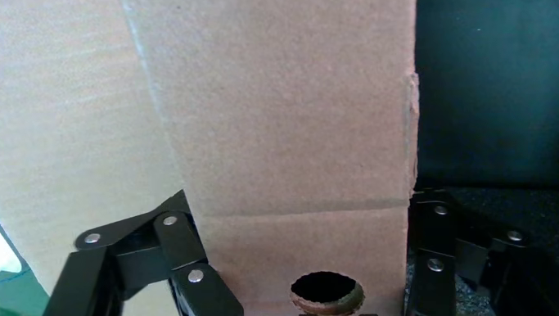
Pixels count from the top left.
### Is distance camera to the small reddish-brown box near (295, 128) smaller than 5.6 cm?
no

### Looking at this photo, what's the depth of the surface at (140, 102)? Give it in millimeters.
185 mm from the camera.

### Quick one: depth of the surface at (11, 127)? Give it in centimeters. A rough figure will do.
Somewhere near 18 cm.

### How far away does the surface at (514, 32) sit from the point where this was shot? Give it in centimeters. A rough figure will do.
Maybe 23 cm.

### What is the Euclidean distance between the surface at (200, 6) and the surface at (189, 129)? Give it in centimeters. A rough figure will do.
My estimate is 3 cm.

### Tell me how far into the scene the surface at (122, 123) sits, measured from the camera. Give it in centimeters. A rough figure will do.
That's 19 cm.

